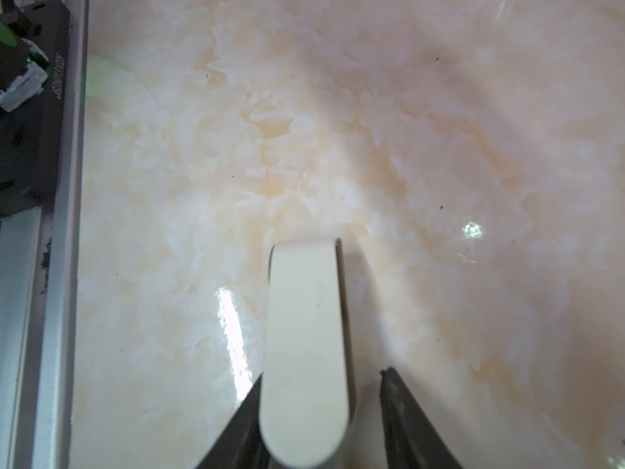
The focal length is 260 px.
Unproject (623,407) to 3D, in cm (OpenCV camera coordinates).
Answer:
(10.6, 5.5, 8.3)

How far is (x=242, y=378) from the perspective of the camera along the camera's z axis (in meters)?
0.106

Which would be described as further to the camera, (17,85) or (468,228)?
(17,85)

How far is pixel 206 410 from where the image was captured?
10.4 centimetres

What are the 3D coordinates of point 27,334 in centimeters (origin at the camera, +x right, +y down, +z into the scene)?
(-13.1, 4.3, 12.8)

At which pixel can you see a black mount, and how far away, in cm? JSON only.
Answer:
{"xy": [58, 77], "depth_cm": 19.4}

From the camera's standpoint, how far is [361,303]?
0.110 m

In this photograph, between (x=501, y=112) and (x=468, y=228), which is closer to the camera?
(x=468, y=228)

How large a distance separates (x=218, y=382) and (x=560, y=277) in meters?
0.144

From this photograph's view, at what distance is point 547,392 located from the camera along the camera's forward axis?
0.088 meters

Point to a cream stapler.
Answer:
[304,345]

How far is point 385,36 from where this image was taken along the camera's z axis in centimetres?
17.2

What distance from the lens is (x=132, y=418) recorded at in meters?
0.107

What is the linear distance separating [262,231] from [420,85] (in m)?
0.121

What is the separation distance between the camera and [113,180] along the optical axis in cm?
15.7

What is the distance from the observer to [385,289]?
4.35 inches

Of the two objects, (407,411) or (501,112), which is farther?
(501,112)

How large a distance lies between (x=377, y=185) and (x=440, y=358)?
7.6 centimetres

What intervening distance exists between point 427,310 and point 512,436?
45 mm
